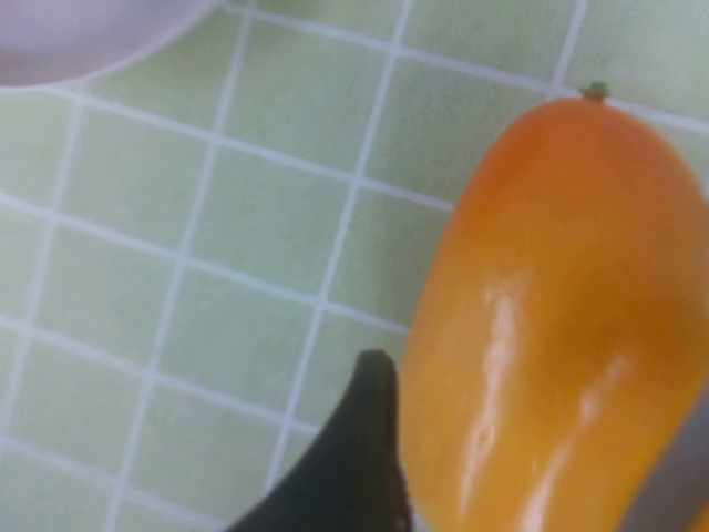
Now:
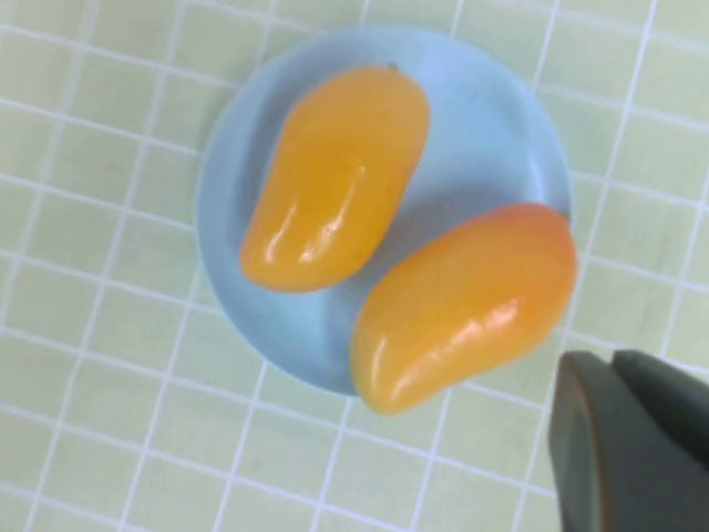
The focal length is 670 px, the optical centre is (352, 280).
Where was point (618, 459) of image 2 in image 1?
on the gripper
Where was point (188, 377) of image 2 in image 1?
out of view
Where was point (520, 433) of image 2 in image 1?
out of view
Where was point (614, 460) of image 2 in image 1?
on the gripper
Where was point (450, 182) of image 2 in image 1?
out of view
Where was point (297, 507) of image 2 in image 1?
out of view
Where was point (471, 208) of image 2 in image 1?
out of view
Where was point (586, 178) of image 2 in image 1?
out of view
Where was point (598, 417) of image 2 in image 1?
on the gripper
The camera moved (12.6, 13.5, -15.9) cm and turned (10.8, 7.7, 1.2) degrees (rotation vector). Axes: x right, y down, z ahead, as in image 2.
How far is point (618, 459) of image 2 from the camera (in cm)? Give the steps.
In image 1: it moves with the camera, so can't triangulate
Depth by eye ≈ 8.1 cm
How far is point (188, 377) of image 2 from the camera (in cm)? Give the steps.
In image 1: out of view, so can't triangulate
Depth by eye ≈ 36.4 cm
